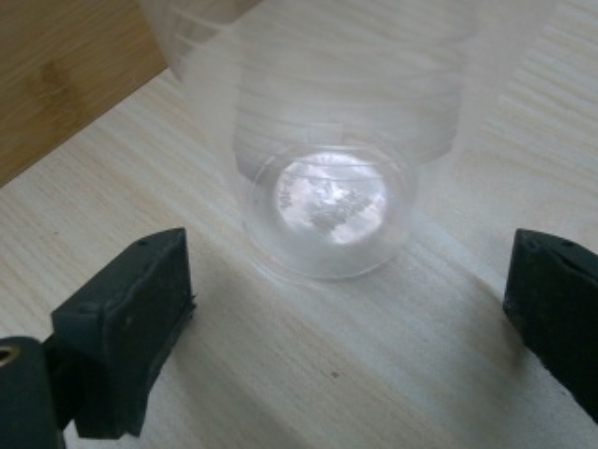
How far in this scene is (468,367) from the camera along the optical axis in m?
0.094

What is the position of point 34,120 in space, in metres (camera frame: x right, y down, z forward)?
(-0.077, -0.030, 0.120)

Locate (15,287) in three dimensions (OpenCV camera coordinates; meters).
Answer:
(-0.074, 0.016, 0.108)

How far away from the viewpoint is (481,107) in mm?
132

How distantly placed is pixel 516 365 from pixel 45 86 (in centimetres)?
14.5

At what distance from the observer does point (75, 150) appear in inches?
5.10

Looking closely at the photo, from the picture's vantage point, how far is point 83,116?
0.432ft

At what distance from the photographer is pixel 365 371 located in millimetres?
94

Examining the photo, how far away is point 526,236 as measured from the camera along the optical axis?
0.083 metres

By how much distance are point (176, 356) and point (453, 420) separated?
6.5 centimetres

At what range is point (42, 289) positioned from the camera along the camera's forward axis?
0.107 metres

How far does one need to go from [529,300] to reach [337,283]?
0.044 metres

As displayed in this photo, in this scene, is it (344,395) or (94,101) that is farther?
(94,101)

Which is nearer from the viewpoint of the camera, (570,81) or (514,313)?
(514,313)

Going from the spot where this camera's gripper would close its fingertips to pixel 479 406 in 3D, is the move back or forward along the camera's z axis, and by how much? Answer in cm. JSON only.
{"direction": "back", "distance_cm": 2.2}

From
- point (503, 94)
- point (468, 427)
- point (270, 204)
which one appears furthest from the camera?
point (503, 94)

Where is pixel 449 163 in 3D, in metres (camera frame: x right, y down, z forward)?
(0.046, -0.019, 0.122)

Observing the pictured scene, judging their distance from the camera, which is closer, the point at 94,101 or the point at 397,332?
the point at 397,332

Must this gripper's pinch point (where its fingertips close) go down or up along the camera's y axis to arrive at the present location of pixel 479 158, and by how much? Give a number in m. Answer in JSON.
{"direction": "up", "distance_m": 0.027}

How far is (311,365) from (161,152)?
0.079 meters

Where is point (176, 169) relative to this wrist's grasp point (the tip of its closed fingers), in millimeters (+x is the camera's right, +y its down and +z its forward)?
(-50, -23, 13)

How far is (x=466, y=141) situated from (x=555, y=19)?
78 mm

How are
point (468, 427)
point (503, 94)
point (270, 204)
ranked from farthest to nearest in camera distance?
point (503, 94) → point (270, 204) → point (468, 427)

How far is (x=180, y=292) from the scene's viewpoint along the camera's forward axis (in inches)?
3.34

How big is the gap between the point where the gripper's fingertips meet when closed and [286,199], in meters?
0.021

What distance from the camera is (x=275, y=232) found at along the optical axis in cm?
11.1
